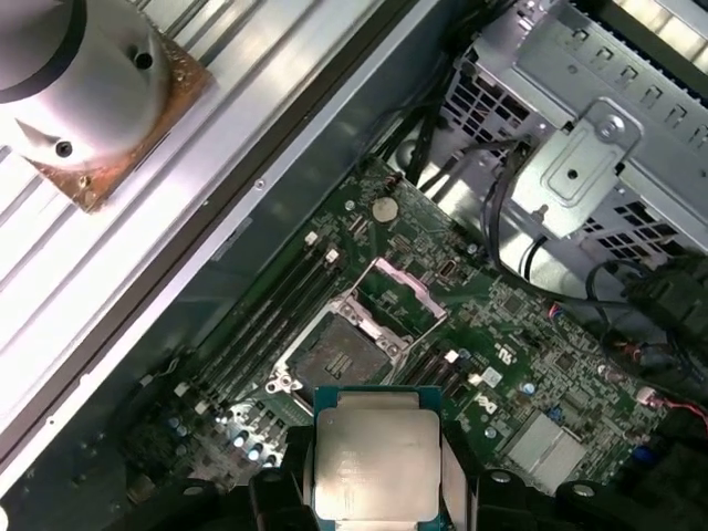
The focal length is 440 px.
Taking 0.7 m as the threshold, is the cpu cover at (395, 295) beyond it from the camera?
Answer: No.
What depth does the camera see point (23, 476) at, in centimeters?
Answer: 19.3 cm.
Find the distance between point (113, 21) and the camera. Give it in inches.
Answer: 12.8 in.
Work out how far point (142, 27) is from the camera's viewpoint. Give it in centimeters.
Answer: 34.5 cm.
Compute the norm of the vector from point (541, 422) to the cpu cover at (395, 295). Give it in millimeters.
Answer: 143 mm.
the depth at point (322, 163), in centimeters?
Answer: 27.5 cm.
